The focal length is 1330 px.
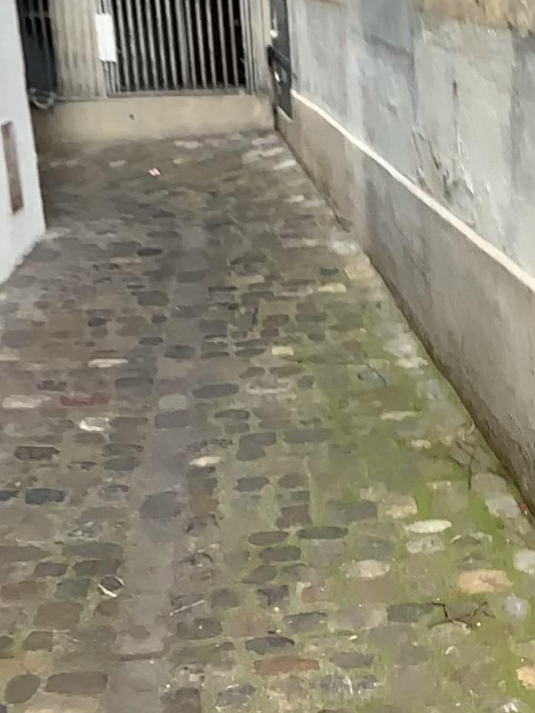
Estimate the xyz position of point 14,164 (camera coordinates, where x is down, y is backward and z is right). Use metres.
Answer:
(-0.69, -4.81, -0.91)

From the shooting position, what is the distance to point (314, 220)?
480 cm

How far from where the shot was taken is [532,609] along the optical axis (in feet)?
8.09

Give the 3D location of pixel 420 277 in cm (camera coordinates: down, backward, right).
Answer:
(-21, -359, 41)

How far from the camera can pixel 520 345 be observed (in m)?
2.75

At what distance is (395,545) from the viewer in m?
2.69

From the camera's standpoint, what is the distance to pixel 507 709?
220cm

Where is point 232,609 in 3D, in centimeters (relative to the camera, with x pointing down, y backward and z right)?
(48, -254, -6)

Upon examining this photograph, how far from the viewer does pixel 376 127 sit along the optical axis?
3951 millimetres

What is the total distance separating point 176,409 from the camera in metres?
3.39

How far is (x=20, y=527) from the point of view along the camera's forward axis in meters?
2.88

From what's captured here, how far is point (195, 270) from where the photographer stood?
438cm
